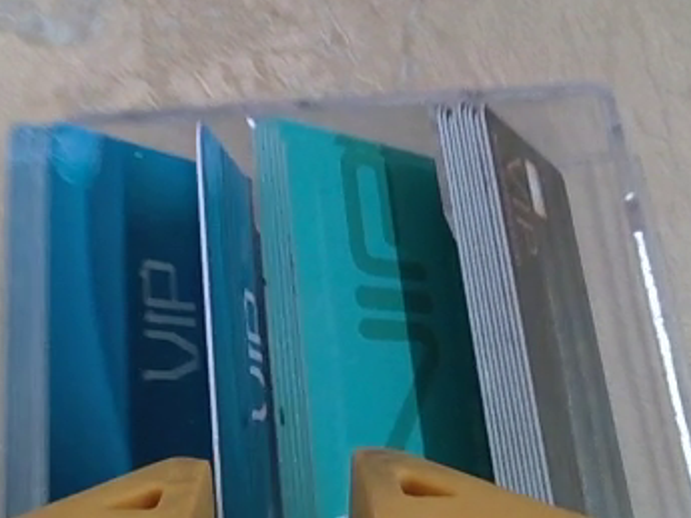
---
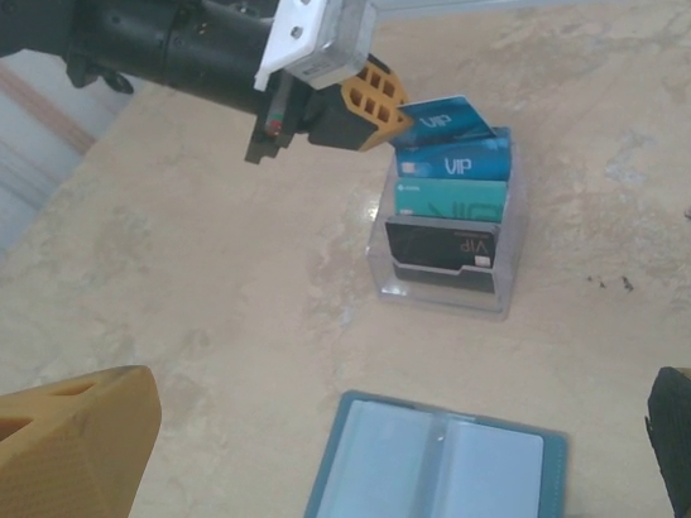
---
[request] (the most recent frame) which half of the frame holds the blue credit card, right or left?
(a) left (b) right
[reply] b
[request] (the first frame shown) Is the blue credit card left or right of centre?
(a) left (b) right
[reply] a
